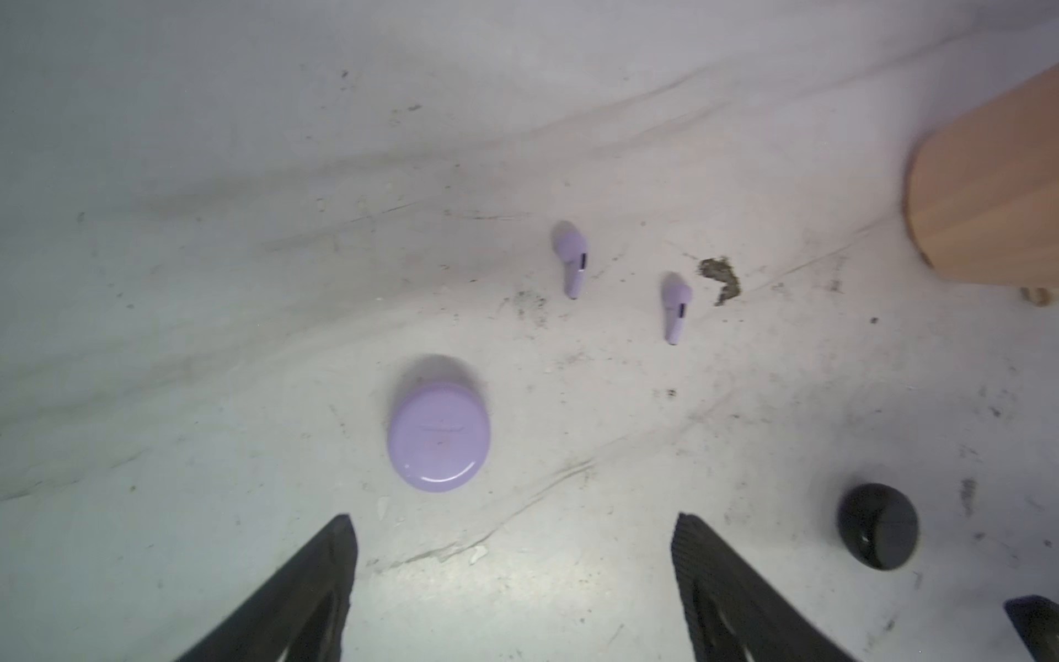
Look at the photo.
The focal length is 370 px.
* **the lilac round case est. width:** 5 centimeters
* **the lilac round case range from camera:** 18 centimeters
